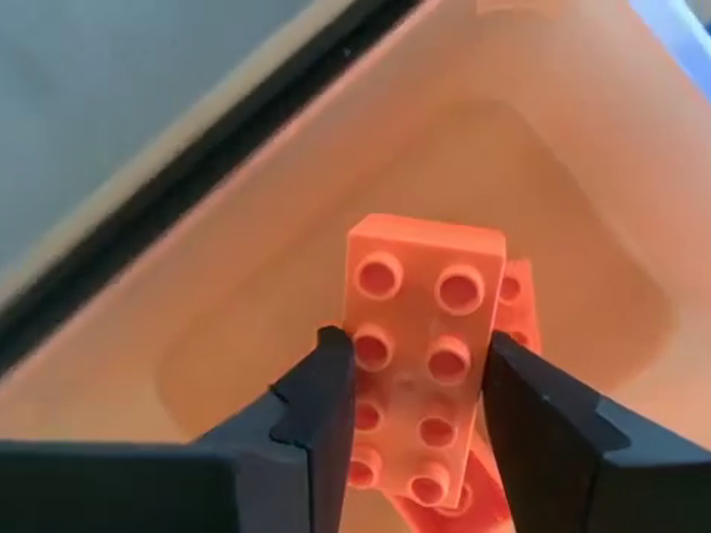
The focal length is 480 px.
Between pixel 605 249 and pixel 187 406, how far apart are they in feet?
0.516

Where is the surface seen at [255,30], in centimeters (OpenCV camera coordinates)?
(-3.6, -8.5, 17.3)

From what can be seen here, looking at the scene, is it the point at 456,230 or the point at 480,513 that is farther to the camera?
the point at 480,513

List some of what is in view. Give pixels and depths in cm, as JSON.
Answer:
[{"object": "orange block", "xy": [416, 356], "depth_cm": 10.0}]

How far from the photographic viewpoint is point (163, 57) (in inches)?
7.06

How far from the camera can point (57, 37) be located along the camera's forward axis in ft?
0.607

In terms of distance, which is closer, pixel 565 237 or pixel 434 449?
pixel 434 449

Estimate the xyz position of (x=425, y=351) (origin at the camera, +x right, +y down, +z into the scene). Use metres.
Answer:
(0.015, 0.018, 0.099)

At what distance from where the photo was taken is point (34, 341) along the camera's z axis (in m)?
0.178

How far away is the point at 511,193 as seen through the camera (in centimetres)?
15.8

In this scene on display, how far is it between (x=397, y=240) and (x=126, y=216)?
0.109m

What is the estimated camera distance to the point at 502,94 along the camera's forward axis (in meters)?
0.154

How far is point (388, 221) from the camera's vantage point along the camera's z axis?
0.106 metres

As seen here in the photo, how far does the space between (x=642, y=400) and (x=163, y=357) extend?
16.8 centimetres

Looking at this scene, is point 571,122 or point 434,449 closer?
point 434,449

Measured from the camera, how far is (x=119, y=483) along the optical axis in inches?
1.41

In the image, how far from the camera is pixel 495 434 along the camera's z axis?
0.090 meters
